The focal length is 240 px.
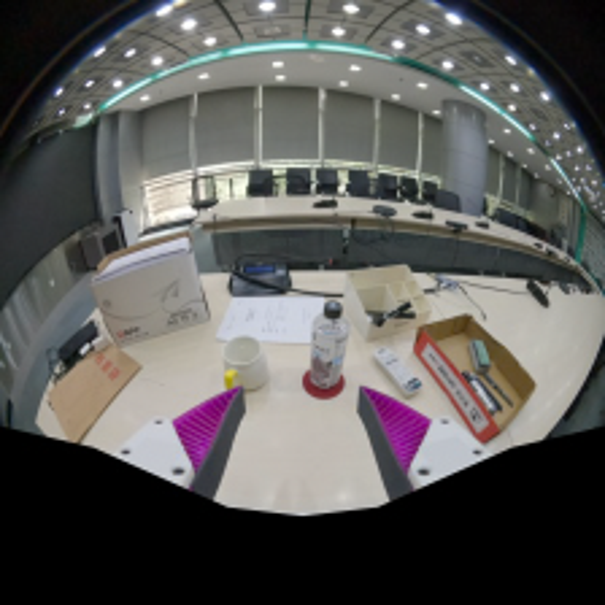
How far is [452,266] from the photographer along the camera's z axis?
2.368 meters

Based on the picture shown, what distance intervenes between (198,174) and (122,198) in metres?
1.728

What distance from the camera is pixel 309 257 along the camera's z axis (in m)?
2.243

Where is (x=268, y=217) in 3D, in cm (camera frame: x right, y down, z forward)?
(-27.3, -65.0, 173.8)

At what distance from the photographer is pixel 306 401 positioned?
0.447 meters

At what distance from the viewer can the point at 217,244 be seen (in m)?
1.998

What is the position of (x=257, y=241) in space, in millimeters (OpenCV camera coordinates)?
(-417, -539, 2067)

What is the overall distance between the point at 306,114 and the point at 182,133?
2.684 meters

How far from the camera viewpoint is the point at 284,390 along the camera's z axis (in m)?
0.468

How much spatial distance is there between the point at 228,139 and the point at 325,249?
3751mm

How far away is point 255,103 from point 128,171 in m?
2.931

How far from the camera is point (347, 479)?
304mm

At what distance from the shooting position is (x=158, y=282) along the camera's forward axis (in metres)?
0.511

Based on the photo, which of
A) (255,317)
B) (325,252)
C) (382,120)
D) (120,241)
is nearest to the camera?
(255,317)

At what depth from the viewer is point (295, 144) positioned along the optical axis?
4.257 m

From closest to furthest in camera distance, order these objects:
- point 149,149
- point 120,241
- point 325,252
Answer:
point 325,252, point 120,241, point 149,149

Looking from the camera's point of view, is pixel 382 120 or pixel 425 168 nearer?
pixel 382 120

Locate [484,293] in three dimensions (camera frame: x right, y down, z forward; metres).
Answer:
(0.800, -0.036, 0.812)

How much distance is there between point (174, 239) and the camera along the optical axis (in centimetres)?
63.0

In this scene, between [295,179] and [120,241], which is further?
[295,179]

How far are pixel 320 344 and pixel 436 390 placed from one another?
1.010 feet

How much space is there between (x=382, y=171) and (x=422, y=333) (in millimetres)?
5685

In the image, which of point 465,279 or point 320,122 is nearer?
point 465,279
